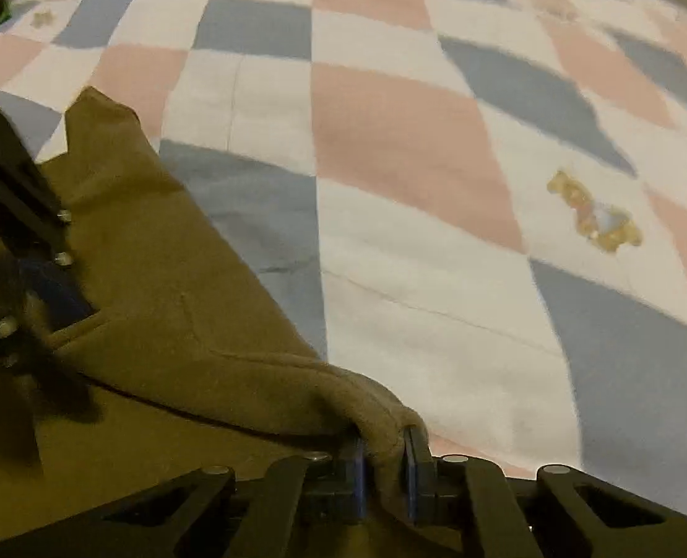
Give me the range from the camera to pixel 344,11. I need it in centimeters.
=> 43.6 centimeters
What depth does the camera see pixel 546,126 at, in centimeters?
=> 32.7 centimeters
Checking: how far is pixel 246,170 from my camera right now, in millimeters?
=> 301 millimeters
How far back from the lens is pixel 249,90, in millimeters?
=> 348 millimeters
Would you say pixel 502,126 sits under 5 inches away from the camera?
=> no
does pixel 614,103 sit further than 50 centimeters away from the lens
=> no
